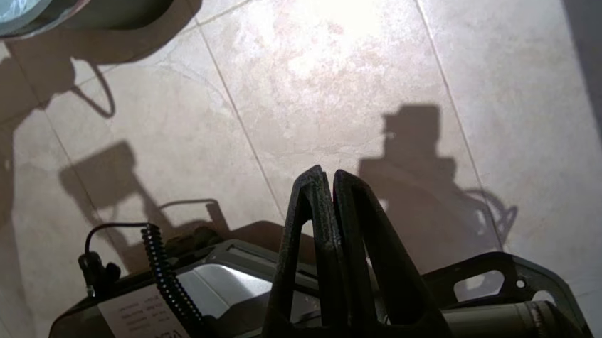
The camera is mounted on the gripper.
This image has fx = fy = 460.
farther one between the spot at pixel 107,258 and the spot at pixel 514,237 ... the spot at pixel 107,258
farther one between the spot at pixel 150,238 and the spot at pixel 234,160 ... the spot at pixel 234,160
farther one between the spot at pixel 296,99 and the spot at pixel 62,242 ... the spot at pixel 62,242
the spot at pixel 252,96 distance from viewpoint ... 28 inches
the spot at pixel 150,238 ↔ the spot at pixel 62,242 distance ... 16 inches
